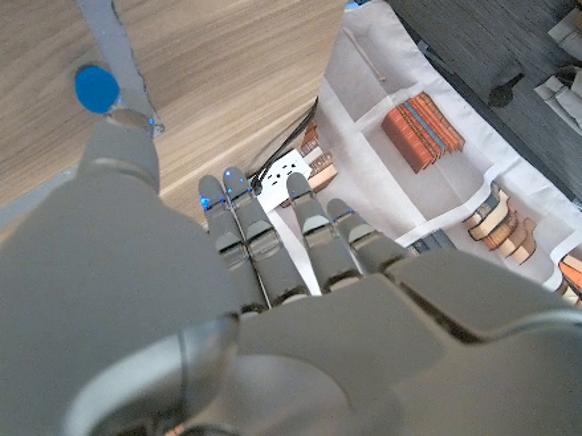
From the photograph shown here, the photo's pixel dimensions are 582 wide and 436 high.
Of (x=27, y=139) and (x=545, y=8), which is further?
(x=545, y=8)

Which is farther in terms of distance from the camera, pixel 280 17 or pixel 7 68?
pixel 280 17

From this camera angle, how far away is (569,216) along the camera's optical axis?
56.0 centimetres

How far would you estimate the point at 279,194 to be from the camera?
1.600 ft

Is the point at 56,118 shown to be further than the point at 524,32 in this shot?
No

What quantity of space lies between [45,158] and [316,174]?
0.42 metres

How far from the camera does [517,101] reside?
1334mm

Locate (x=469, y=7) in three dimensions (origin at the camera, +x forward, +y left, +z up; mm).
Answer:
(1264, -690, 758)

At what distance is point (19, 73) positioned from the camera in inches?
5.81

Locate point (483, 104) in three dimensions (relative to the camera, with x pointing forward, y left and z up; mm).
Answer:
(1445, -852, 469)

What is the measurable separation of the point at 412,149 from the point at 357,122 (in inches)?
3.89

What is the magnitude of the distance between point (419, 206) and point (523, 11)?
1.09m

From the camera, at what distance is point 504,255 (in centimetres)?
49.9

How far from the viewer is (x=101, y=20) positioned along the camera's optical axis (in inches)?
6.22

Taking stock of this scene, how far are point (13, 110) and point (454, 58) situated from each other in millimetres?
1648

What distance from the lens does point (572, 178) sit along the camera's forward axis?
4.339 ft

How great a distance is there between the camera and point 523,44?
47.92 inches
